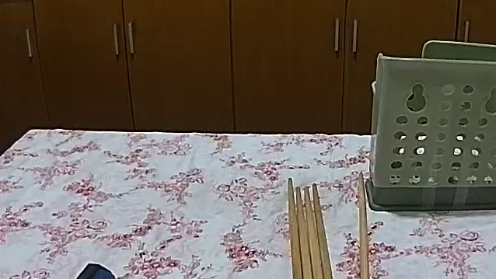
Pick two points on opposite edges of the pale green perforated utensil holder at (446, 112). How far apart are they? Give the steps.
Physical size ≈ 15.6 cm
Edge pixels: (445, 209), (454, 42)
Apparent size = √((454 − 445)² + (209 − 42)²) = 167 px
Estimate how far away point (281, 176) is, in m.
0.49
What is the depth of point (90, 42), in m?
1.54
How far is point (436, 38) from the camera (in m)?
1.56
